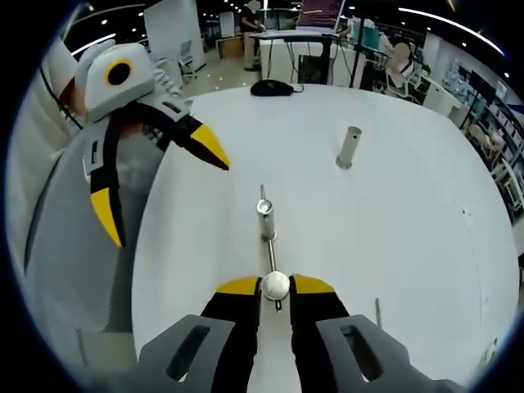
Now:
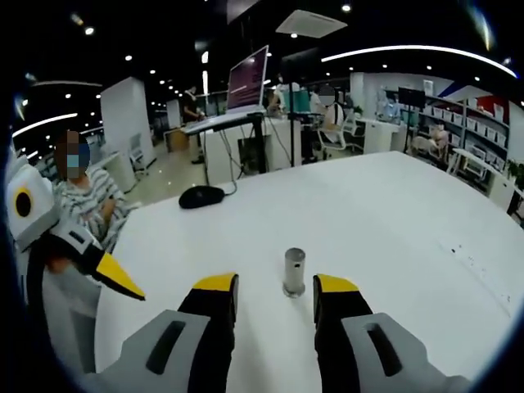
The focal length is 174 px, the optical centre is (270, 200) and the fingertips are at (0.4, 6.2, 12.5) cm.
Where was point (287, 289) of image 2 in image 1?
[340, 161]
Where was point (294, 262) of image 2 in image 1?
[353, 134]
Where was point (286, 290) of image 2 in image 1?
[339, 162]
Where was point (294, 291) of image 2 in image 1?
[345, 164]
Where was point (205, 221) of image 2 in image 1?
[273, 108]
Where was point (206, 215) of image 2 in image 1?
[275, 104]
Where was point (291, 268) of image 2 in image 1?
[349, 139]
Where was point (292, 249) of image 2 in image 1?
[352, 126]
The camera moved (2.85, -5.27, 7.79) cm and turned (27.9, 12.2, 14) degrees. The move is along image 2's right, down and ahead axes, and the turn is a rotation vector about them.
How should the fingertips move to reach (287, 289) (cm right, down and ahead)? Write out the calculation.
In image 1: (340, 161)
Lens distortion: too large to triangulate
Depth ~ 17.8 cm
Right of the camera ~ 1.9 cm
Down from the camera ~ 10.1 cm
From the fingertips = (right, down, depth) - fingertips = (1.9, 10.1, 17.8) - (0.4, 6.2, 12.5) = (1.5, 3.9, 5.3) cm
Between the fingers? no
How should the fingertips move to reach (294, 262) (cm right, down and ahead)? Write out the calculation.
In image 1: (353, 134)
Lens distortion: too large to triangulate
Depth ~ 14.8 cm
Right of the camera ~ 2.2 cm
Down from the camera ~ 5.6 cm
From the fingertips = (right, down, depth) - fingertips = (2.2, 5.6, 14.8) - (0.4, 6.2, 12.5) = (1.8, -0.6, 2.3) cm
Between the fingers? no
